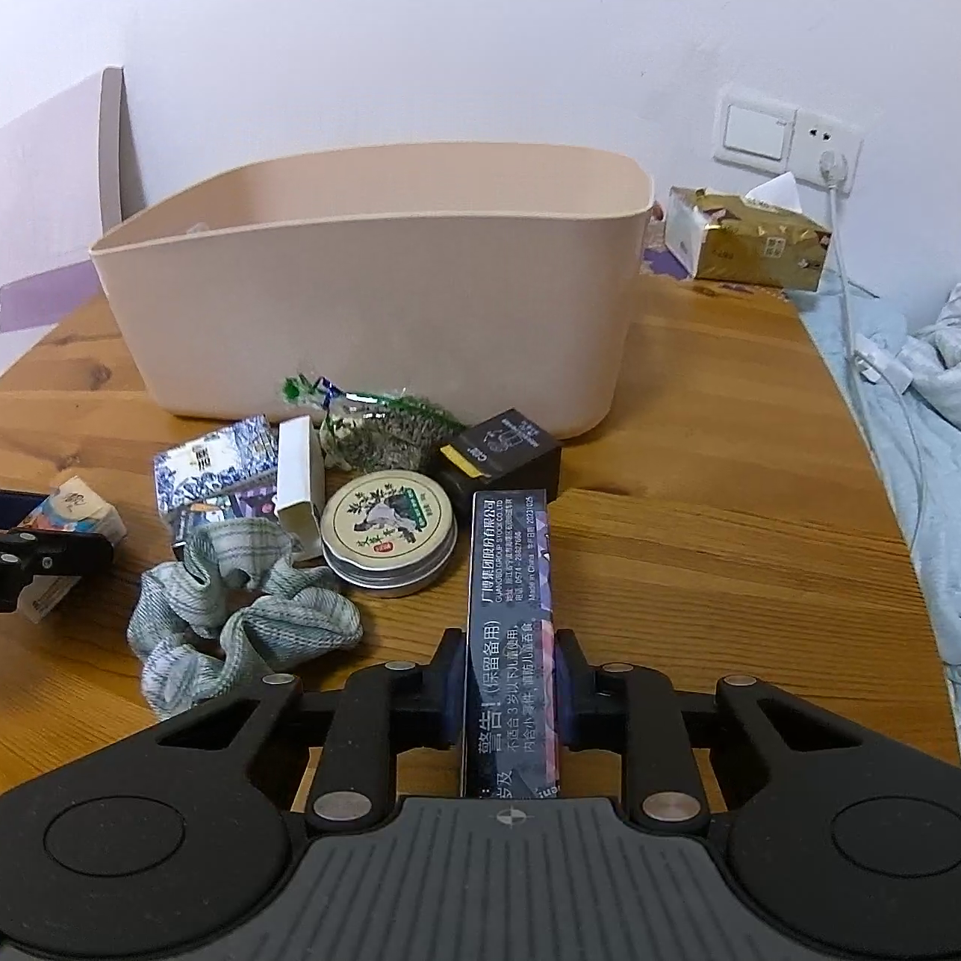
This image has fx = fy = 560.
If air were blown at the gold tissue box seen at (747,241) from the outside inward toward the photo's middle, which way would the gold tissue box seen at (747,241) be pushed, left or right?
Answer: left
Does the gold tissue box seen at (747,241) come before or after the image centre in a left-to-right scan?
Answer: after
